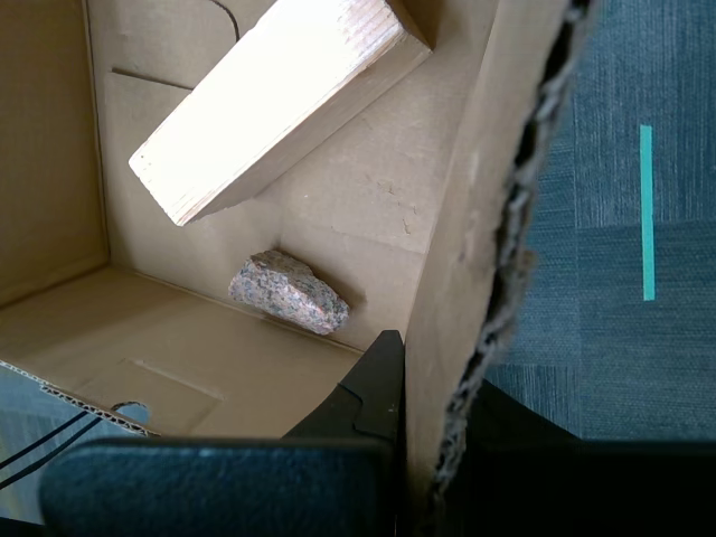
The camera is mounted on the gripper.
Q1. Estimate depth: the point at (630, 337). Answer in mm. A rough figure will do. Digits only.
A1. 239

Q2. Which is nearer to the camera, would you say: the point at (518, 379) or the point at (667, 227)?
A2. point at (667, 227)

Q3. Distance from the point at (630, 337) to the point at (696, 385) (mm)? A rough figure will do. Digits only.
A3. 41

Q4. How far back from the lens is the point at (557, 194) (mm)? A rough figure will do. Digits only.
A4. 239

